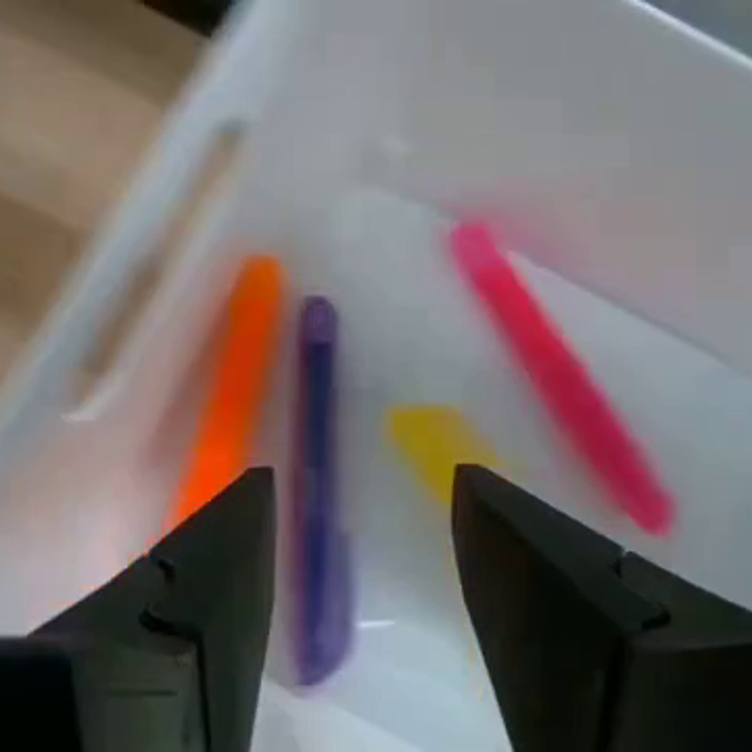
Is it wrong to say the pink marker at (560, 381) isn't to the right of the purple marker at (320, 481)?
(A) yes
(B) no
Answer: A
To drag the pink marker at (560, 381) away from the orange marker at (228, 397), should I pull it rightward in the picture?
(A) yes
(B) no
Answer: A
Which side of the orange marker at (228, 397) do I nudge, right or left, so it ends up farther from the middle of the image?
(A) right
(B) left
Answer: A
